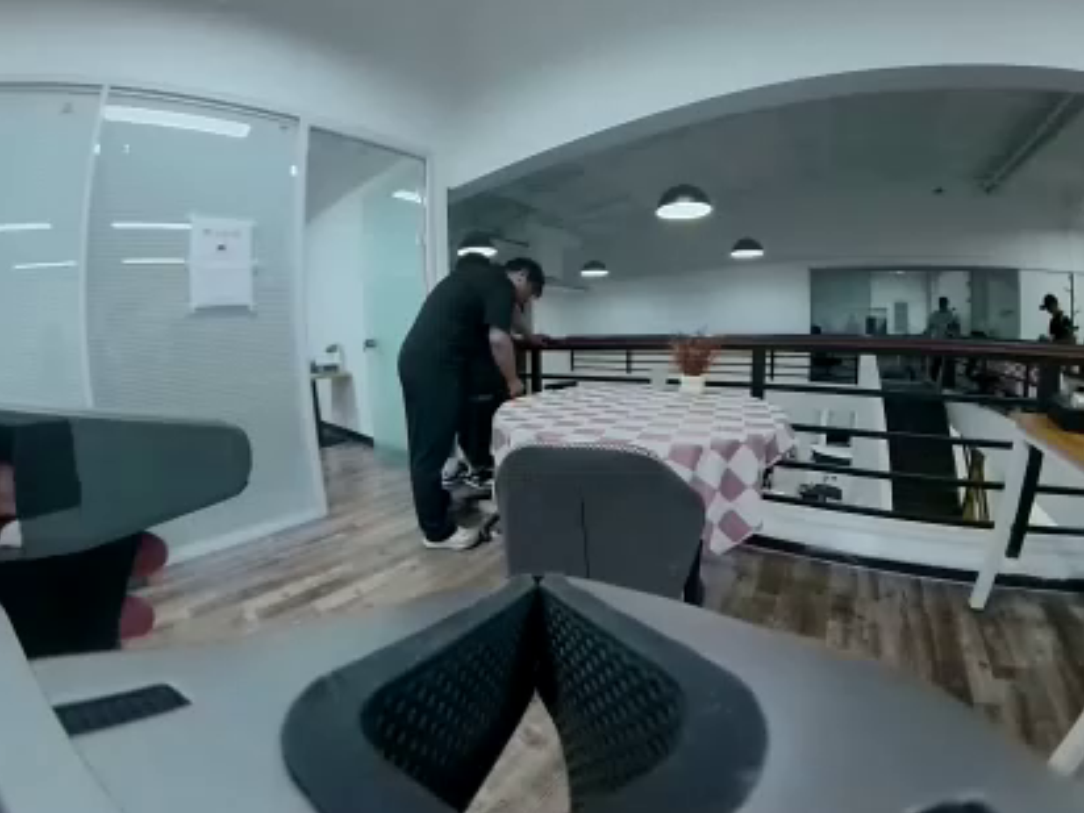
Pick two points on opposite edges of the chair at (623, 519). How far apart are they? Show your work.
Real size: about 41.1 cm
Opposite edges: (495, 500), (702, 532)
Size in pixels = sqrt((702 - 495)^2 + (532 - 500)^2) = 209 px
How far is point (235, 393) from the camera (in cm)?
176.4
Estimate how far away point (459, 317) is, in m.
1.83
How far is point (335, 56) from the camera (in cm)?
197.9
